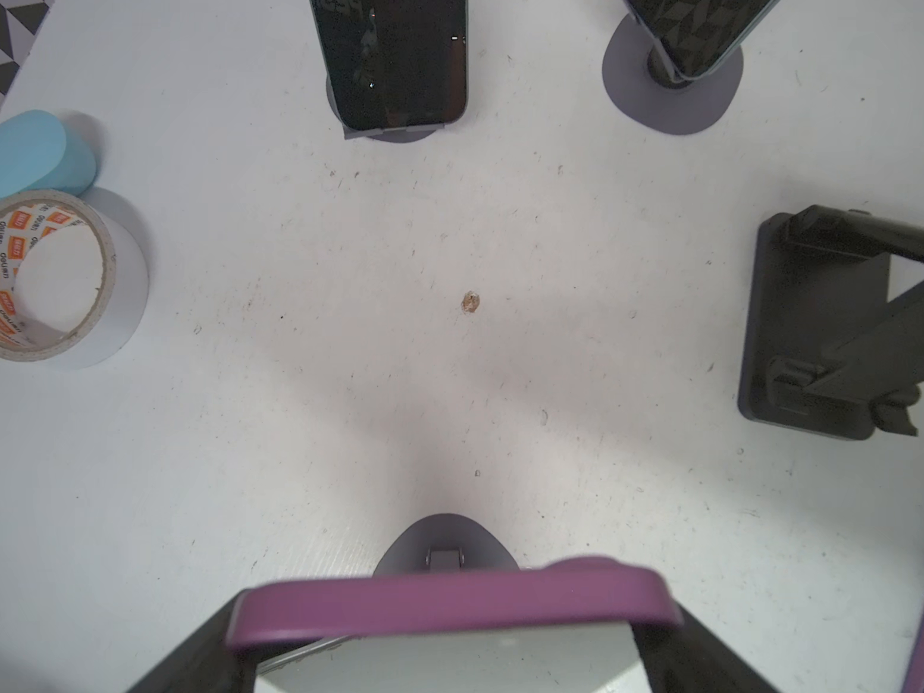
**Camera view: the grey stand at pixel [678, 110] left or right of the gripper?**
Right.

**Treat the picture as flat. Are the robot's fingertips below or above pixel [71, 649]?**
Above.

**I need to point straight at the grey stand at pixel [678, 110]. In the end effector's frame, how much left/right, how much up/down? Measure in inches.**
Right: 6 inches; up: 5 inches.

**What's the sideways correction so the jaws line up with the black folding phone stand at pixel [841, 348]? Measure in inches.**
Right: 7 inches.

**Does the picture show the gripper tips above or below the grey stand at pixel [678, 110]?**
Below.

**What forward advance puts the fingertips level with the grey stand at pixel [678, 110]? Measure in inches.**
9 inches.

